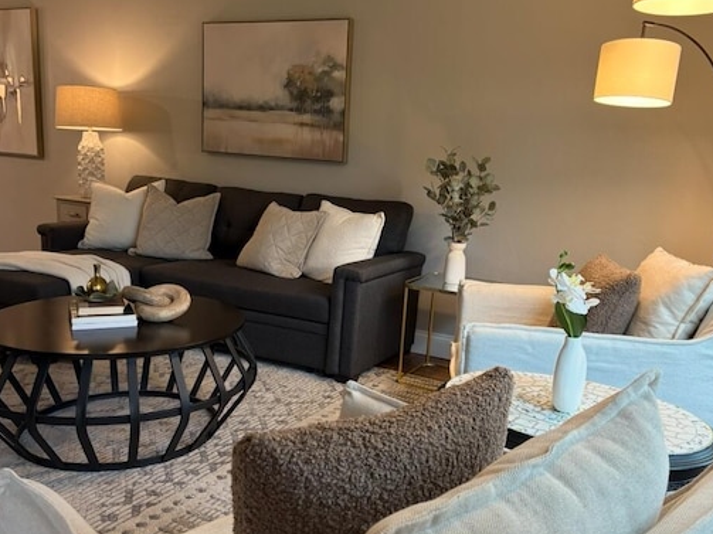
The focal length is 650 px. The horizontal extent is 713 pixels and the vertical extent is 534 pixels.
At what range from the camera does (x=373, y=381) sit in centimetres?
346

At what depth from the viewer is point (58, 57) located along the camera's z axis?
525 centimetres

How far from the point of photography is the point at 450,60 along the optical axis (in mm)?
3749

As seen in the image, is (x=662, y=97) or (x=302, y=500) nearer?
(x=302, y=500)

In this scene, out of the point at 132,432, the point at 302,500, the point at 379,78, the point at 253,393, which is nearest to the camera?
the point at 302,500

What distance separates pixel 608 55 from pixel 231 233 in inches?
103

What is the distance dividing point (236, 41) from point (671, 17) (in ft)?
8.78

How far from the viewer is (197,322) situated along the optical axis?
2636 millimetres

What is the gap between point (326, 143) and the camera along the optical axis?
4.18 meters

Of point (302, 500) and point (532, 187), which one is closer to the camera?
point (302, 500)

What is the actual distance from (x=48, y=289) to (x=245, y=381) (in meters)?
1.35

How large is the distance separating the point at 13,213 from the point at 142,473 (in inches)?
162

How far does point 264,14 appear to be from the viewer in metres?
4.33

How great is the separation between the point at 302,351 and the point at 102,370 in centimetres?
103

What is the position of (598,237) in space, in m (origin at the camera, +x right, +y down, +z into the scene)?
(1.30, -0.16, 3.46)

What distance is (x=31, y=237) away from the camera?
5.62 metres

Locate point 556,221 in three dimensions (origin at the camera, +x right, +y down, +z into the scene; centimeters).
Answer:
(110, -25, 357)

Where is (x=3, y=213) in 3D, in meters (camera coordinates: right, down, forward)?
(-3.03, -0.46, 5.75)

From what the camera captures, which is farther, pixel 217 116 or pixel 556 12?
pixel 217 116

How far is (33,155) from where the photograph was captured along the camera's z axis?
5.46 m

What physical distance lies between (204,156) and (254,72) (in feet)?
2.40

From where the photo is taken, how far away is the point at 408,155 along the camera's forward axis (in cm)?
395

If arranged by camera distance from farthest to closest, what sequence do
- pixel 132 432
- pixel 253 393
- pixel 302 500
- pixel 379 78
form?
1. pixel 379 78
2. pixel 253 393
3. pixel 132 432
4. pixel 302 500
